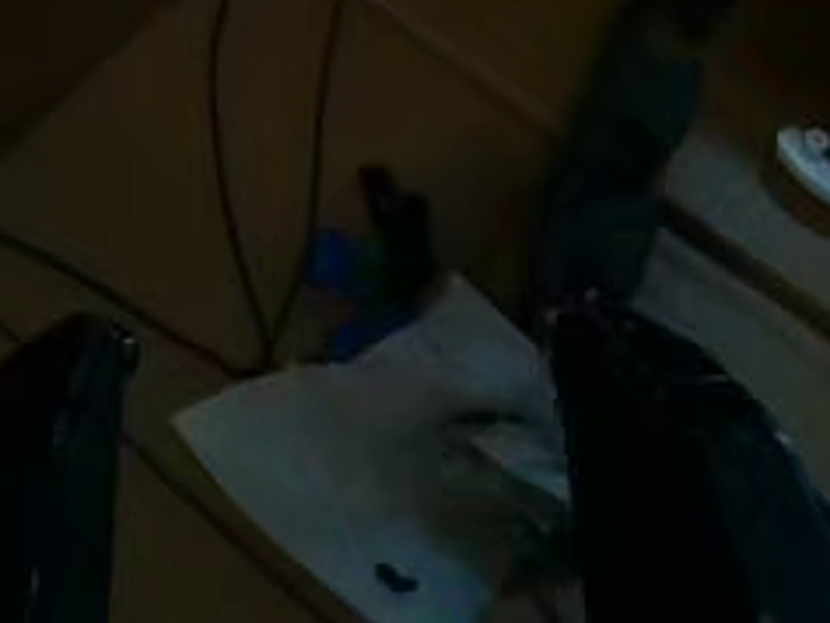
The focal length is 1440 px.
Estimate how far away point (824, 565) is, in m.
0.075
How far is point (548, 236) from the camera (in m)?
0.390
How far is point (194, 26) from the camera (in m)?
0.437
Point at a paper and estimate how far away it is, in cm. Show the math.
Pixel: (341, 456)
Edge pixels: (297, 558), (520, 335)
Size in pixels = √((520 − 297)² + (558 − 335)²) = 315 px
Physical size ≈ 7.7 cm
Depth = focal length × physical size ÷ size in pixels = 1440 × 7.7 ÷ 315 = 35.2 cm
